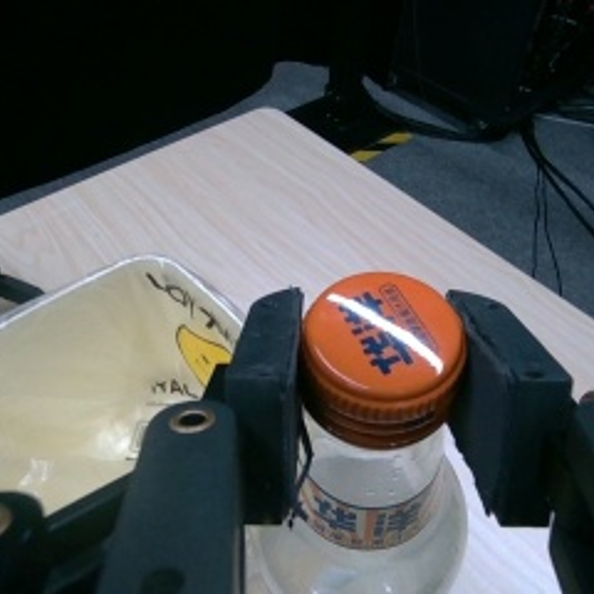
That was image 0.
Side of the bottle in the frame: right.
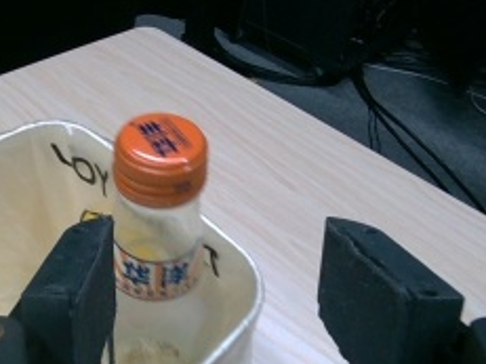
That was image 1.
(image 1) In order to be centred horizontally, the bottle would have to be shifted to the right.
